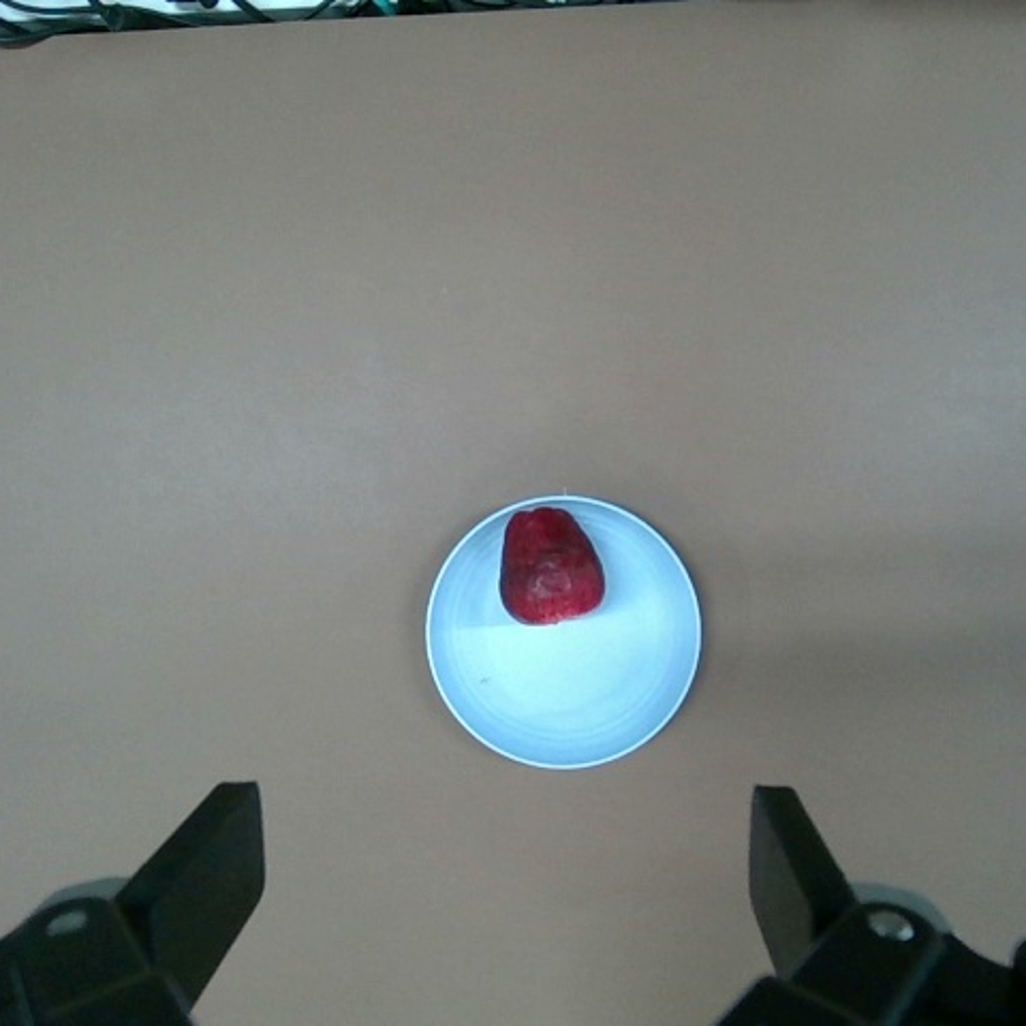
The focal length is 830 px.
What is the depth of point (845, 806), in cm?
62.7
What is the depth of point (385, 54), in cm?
60.8
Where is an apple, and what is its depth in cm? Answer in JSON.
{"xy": [552, 565], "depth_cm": 52.7}
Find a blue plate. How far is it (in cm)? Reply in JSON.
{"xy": [573, 685], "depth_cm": 61.8}
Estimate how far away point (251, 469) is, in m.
0.620
